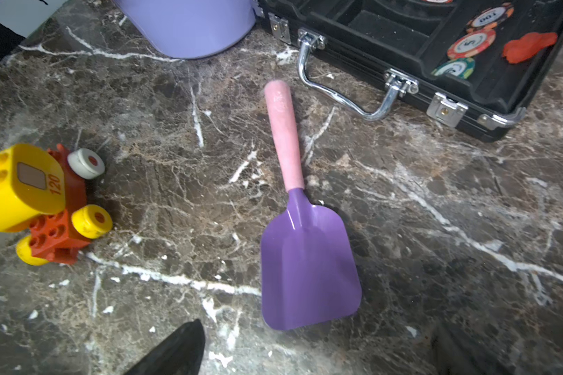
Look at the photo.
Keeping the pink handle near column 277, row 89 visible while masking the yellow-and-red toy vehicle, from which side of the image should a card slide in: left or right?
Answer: left
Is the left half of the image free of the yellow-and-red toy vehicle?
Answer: no
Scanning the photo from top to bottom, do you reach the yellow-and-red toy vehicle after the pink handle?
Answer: yes
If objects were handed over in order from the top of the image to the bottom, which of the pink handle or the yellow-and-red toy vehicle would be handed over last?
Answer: the yellow-and-red toy vehicle
